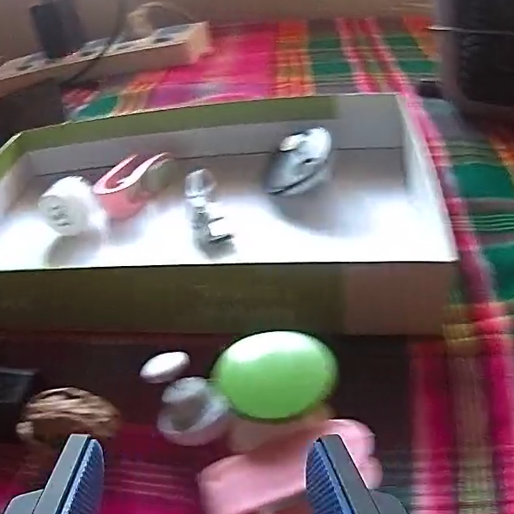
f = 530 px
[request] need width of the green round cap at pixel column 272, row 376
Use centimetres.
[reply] About 3.6 cm across.
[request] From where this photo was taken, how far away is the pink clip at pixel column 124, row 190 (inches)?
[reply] I'd estimate 10.5 in.
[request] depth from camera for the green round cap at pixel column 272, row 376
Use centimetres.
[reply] It's 14.8 cm away.
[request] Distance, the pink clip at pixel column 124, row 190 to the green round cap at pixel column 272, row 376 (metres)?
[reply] Around 0.156 m, point to point.
